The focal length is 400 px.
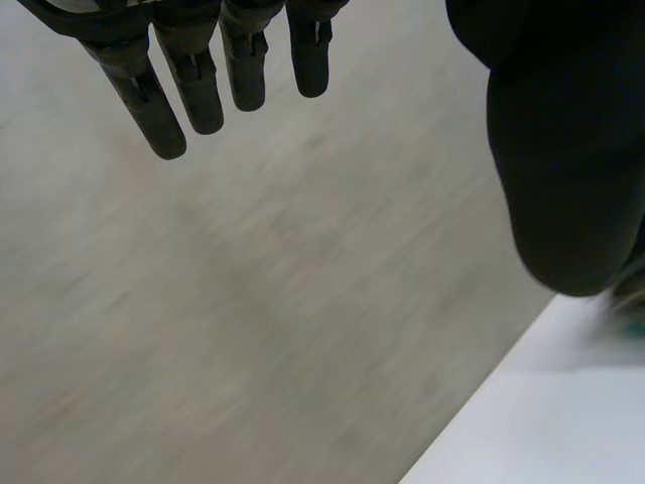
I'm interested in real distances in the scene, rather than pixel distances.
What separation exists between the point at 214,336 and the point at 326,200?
1.024 feet

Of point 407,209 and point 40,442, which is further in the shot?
point 407,209

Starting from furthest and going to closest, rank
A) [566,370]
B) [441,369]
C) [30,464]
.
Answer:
1. [441,369]
2. [566,370]
3. [30,464]

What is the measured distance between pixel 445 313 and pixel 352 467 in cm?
32.8

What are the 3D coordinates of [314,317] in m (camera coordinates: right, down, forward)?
(-0.014, 0.121, 0.667)

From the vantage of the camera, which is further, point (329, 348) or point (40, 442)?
point (329, 348)

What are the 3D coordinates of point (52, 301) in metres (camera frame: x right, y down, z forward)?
(-0.366, 0.077, 0.531)

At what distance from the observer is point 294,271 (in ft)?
2.22

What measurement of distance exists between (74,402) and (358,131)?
66.2 cm

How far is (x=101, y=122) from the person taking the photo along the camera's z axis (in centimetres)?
61.9

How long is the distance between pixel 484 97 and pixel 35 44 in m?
0.94

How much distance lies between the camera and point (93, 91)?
62.6 cm

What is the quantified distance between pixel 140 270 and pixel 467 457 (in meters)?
0.56

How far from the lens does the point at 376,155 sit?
810mm

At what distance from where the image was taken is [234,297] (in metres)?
0.62

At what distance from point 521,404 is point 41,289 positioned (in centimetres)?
72.5

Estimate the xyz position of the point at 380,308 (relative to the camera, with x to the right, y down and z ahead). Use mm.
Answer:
(103, 114, 718)

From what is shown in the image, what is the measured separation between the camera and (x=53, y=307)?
0.53 metres

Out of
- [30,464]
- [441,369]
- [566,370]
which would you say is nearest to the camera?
[30,464]

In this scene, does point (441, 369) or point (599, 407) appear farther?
point (441, 369)

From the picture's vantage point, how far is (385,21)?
93.0 cm

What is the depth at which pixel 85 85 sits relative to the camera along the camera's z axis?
0.62 m

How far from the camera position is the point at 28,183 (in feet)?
1.83
